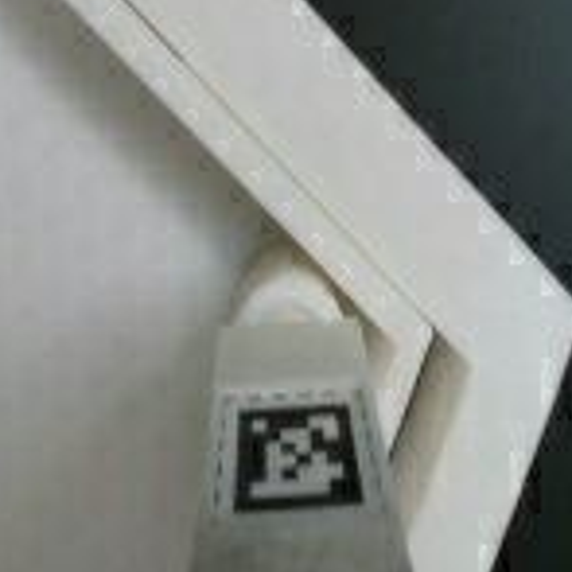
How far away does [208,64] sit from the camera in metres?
0.137

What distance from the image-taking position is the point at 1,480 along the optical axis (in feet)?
0.565

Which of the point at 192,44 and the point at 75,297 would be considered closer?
the point at 192,44

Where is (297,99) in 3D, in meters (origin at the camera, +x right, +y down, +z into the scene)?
(0.003, -0.023, 0.138)

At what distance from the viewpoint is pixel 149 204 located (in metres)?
0.167

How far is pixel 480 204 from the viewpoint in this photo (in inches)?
5.57

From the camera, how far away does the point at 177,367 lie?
171mm

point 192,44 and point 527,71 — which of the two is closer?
point 192,44

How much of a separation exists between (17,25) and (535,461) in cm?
15.7

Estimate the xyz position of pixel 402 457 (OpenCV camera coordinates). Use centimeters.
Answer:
(2.9, 2.4, 15.0)

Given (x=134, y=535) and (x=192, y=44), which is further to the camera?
(x=134, y=535)

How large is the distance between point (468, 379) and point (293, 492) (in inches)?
2.78

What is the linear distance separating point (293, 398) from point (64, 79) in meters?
0.088

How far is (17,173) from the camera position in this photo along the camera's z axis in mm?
165

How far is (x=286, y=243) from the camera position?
167 mm

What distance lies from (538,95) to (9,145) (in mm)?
142

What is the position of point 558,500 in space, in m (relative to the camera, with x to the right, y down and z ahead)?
(0.080, 0.035, 0.178)

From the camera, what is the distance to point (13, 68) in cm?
16.3

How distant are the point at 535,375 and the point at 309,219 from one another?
0.058 metres

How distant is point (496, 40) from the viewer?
0.548 feet

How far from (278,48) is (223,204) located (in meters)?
0.038
